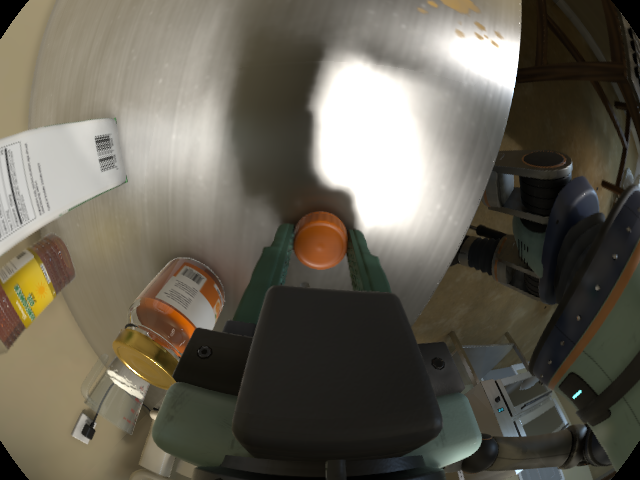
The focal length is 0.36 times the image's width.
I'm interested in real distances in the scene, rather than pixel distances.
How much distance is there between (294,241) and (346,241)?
0.04 m

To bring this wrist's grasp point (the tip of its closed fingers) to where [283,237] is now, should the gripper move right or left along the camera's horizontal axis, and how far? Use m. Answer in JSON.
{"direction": "left", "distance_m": 0.023}

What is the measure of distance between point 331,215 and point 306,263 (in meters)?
0.04

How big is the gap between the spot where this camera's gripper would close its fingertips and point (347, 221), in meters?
0.03

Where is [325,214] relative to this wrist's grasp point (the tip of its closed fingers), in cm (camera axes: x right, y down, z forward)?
(0.4, -1.5, -1.1)

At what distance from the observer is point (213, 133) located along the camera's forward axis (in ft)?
0.47

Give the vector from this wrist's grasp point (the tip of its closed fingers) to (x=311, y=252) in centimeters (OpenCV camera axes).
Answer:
(-0.6, 1.1, -1.2)

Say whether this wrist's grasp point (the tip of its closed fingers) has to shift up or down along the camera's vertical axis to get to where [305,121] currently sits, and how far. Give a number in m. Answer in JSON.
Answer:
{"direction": "up", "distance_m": 0.079}

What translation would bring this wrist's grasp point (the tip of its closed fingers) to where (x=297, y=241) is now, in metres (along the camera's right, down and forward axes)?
(-0.015, 0.003, -0.016)

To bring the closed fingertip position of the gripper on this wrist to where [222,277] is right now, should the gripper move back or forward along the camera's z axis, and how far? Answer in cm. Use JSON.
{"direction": "forward", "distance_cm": 3.2}

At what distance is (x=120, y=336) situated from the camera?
0.338ft

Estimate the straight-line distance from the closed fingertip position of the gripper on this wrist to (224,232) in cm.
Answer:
8.1

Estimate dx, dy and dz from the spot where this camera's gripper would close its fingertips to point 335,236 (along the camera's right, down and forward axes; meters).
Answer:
(0.010, 0.000, -0.017)

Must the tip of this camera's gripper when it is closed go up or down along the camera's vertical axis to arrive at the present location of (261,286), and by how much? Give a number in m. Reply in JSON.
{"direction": "down", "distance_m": 0.023}

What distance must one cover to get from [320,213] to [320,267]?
0.126 ft

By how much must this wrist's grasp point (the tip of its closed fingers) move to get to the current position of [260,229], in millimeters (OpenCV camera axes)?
(-48, -6, 10)

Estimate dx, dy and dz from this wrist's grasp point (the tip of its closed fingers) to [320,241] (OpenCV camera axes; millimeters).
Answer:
(0, 3, -16)

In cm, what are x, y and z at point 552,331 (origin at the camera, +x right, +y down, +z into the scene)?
(29.9, 11.8, 16.4)

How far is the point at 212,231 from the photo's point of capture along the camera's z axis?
179 millimetres

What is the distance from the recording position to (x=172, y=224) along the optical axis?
0.578ft
